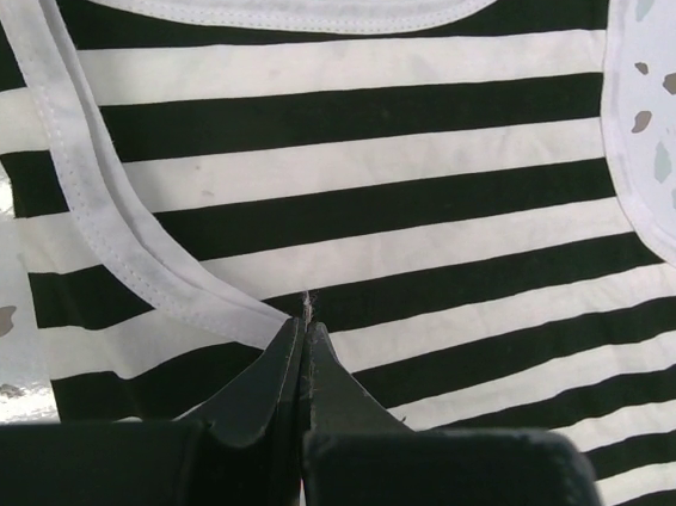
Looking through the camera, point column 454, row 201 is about 20.0 centimeters away.
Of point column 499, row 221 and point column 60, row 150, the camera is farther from point column 499, row 221.
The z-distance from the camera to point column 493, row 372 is 21.5 centimeters.
